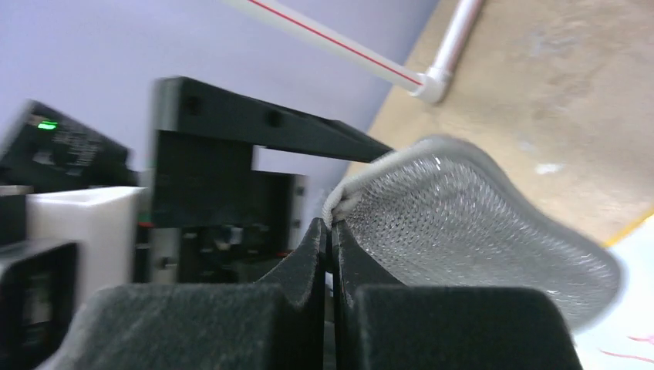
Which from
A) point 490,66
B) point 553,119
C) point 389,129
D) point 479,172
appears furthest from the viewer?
point 389,129

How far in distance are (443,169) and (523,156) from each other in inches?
11.27

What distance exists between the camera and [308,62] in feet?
1.815

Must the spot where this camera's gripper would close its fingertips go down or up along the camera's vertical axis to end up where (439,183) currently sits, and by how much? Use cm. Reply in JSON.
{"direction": "up", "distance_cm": 2.9}

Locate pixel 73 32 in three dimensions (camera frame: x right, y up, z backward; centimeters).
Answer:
(-34.1, 20.6, -43.4)

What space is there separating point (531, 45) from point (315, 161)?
41.0 centimetres

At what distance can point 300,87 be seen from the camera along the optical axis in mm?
572

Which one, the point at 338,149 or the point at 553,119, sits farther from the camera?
the point at 553,119

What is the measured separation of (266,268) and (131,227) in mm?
68

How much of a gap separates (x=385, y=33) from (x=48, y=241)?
566mm

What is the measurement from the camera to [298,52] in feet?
1.768

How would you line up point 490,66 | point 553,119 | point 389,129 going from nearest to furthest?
point 553,119 → point 490,66 → point 389,129

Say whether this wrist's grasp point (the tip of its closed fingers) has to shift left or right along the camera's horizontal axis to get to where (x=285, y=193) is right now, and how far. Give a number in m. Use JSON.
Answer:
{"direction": "left", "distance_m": 0.026}

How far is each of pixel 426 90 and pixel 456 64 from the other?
0.065 metres

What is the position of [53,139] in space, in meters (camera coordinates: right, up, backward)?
(-0.141, 0.026, -0.167)

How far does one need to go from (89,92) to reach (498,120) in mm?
560

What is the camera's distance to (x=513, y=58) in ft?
1.320

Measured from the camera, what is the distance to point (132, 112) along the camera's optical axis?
20.07 inches

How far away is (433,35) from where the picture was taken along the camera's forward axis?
534 millimetres

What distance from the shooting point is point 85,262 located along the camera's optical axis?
0.123 m

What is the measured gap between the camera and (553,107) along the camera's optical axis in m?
0.351

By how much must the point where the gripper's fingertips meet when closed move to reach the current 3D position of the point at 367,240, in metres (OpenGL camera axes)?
(0.017, 0.003, -0.003)

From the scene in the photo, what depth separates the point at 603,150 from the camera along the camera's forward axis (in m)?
0.303

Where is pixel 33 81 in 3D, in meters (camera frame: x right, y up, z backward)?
(-0.408, 0.147, -0.450)

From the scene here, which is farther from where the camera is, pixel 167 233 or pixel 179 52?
pixel 179 52

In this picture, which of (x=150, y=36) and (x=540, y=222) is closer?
(x=540, y=222)

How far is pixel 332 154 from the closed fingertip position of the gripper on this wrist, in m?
0.042
